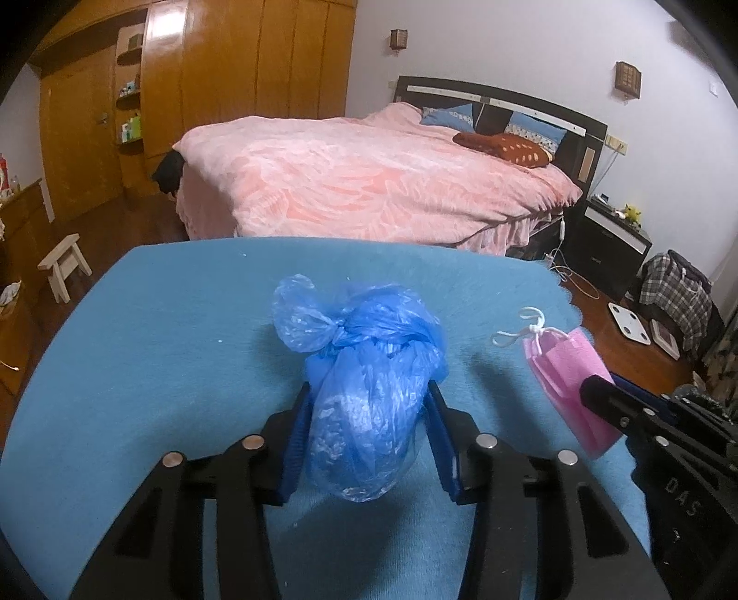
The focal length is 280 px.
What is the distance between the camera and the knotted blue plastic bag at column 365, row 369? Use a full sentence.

The depth of the knotted blue plastic bag at column 365, row 369 is 4.2 inches.

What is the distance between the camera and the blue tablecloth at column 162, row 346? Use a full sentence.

The depth of the blue tablecloth at column 162, row 346 is 7.2 inches.

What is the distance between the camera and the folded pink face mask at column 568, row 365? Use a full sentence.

The depth of the folded pink face mask at column 568, row 365 is 5.3 inches.

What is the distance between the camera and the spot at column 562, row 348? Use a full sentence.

The depth of the spot at column 562, row 348 is 5.5 inches.

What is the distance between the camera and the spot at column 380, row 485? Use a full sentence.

The depth of the spot at column 380, row 485 is 3.7 inches.

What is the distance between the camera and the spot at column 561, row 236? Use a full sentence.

The depth of the spot at column 561, row 236 is 49.3 inches.

